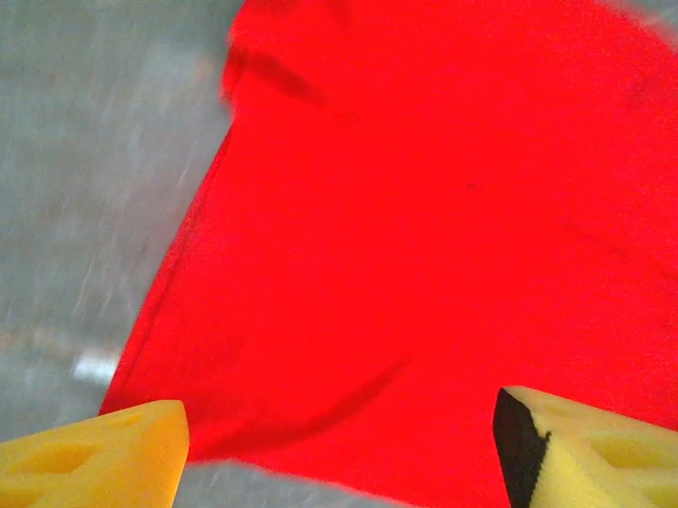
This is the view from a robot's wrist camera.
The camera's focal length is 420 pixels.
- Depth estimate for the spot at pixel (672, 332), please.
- About 0.283 m
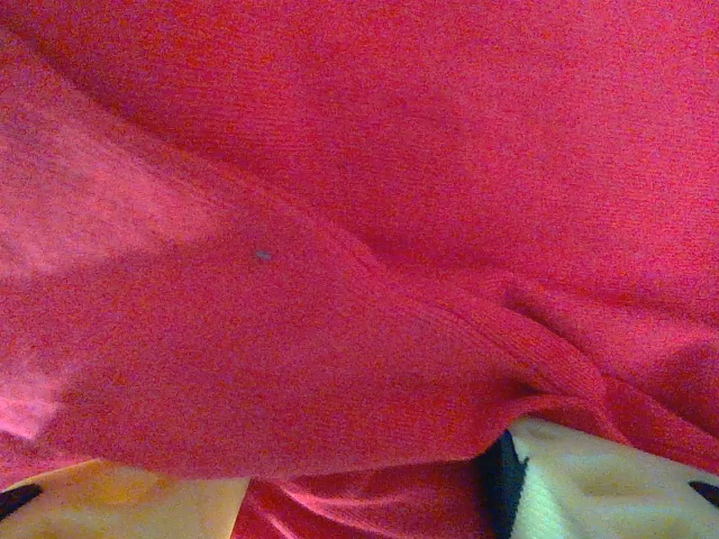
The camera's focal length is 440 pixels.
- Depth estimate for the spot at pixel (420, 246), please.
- About 0.077 m
